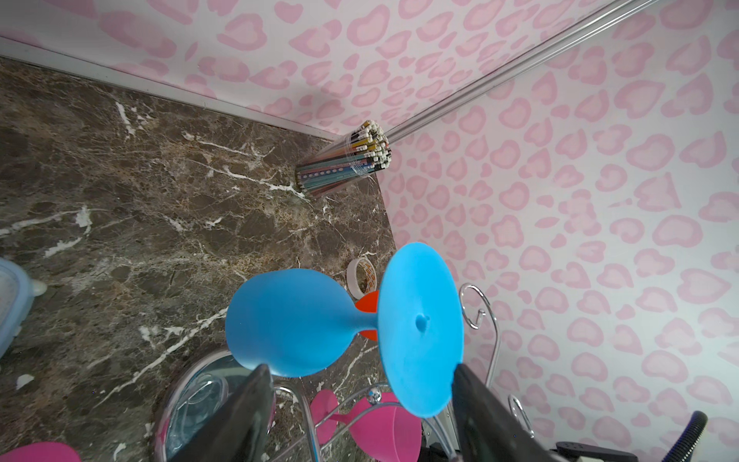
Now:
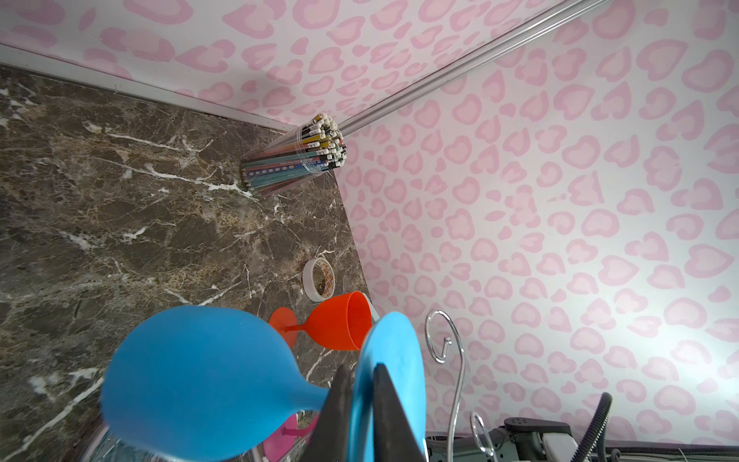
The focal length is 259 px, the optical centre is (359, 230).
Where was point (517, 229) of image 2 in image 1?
[572, 237]
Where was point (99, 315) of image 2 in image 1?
[187, 285]
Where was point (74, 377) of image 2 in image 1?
[168, 331]
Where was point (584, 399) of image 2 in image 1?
[662, 435]
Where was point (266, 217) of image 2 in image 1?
[315, 217]
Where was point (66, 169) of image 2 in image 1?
[170, 168]
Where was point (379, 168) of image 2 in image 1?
[422, 175]
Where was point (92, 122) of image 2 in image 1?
[188, 132]
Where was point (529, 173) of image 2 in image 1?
[586, 176]
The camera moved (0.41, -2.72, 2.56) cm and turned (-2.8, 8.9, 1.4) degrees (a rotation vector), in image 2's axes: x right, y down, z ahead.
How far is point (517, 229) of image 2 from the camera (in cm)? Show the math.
In image 1: (572, 237)
Lens distortion: small
Corrected for the turn = (572, 237) rotated by (2.8, -8.9, -1.4) degrees = (512, 220)
Parallax in y = 220 - 229 = -9 px, too small to triangulate
Depth by eye ≈ 70.3 cm
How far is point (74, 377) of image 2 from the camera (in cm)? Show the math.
In image 1: (168, 331)
Lens distortion: small, but non-square pixels can throw off triangulation
Depth by eye ≈ 24.9 cm
